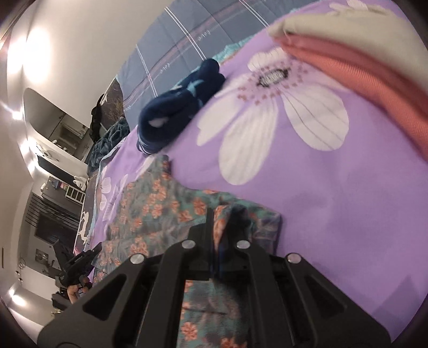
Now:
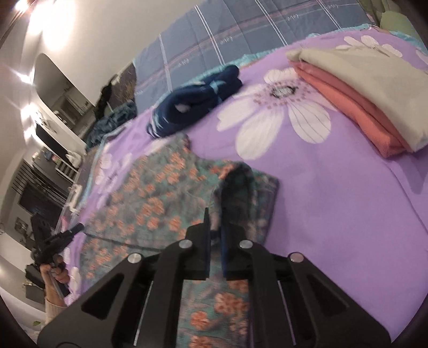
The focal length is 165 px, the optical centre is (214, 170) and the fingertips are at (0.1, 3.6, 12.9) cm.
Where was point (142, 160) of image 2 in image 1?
[129, 188]
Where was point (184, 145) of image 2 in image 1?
[163, 170]
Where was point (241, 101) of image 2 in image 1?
[223, 100]
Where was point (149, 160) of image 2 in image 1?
[134, 187]
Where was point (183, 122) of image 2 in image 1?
[165, 137]
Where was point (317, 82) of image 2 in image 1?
[312, 56]
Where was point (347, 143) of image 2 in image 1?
[377, 143]
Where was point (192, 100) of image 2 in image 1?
[169, 110]
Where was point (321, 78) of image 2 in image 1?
[317, 49]
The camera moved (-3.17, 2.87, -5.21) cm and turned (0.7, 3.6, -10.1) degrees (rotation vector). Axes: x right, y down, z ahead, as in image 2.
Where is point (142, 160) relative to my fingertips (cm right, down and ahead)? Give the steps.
Match in image 1: (129, 188)
Lens distortion: too large to triangulate
Estimated depth ≈ 33.0 cm
Right of the camera ≈ -15.4 cm
Down from the camera ≈ -2.1 cm
Offset = (right, down, depth) − fingertips = (-15.4, -2.1, 33.0) − (0.1, 3.6, 12.9) = (-15.5, -5.7, 20.1) cm
Would closing now pinch that exact spot? no
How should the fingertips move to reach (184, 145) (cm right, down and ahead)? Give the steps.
Match in image 1: (163, 170)
Lens distortion: small
Without the rotation = (163, 170) rotated by (-0.7, -3.6, 10.1) degrees = (152, 162)
Parallax in x = 152 − 184 = -32 px
Pixels from centre = 152 − 214 = -62 px
Depth = (focal length × move right − pixels from centre × move ahead) / parallax = (165 × (-3.17) − (-62) × (-5.21)) / (-32) = (-523.05 − 323.02) / (-32) = -846.07 / (-32) = 26.4 cm
Right of the camera = (x − centre x) × depth / focal length = (184 − 214) × 26.4 / 165 = -4.8 cm
Down from the camera = (y − centre y) × depth / focal length = (145 − 170) × 26.4 / 165 = -4.0 cm
Offset = (right, down, depth) − fingertips = (-4.8, -4.0, 26.4) − (0.1, 3.6, 12.9) = (-4.9, -7.6, 13.5) cm
Would closing now pinch that exact spot? no
